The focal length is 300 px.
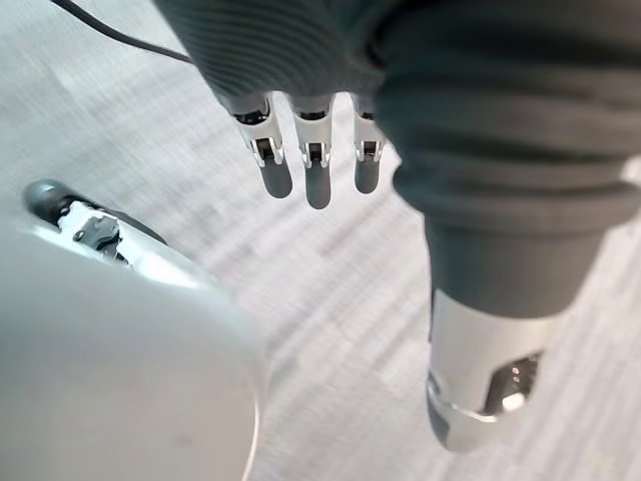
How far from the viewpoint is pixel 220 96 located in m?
0.098

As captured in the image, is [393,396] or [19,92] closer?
[19,92]

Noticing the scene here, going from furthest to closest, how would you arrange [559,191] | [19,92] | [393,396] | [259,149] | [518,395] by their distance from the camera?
1. [393,396]
2. [19,92]
3. [259,149]
4. [518,395]
5. [559,191]

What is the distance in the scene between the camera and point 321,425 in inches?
24.33

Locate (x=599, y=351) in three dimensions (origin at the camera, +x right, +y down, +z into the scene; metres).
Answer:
(1.062, 0.400, 1.184)

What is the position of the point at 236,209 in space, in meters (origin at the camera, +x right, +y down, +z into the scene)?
(-0.177, -0.076, 0.578)

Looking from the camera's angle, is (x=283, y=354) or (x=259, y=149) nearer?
(x=259, y=149)

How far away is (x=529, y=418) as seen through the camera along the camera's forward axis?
940mm

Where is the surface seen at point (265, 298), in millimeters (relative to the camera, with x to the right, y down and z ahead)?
(-124, 95, 589)

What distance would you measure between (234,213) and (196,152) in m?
0.128

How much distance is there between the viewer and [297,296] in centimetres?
61.9

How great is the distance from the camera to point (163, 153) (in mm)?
533

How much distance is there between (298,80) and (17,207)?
23.30 inches

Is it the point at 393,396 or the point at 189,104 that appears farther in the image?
the point at 393,396

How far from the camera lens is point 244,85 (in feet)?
0.261

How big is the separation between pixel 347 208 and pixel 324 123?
1.828 feet

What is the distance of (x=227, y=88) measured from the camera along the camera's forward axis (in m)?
0.083

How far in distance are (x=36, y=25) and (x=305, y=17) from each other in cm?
70.2

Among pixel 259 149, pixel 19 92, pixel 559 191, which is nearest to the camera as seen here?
pixel 559 191

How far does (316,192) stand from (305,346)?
49.4 cm

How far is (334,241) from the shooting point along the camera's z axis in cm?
66.6

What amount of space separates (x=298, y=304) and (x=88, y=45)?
0.577 meters

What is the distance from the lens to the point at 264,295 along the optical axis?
1.932 ft
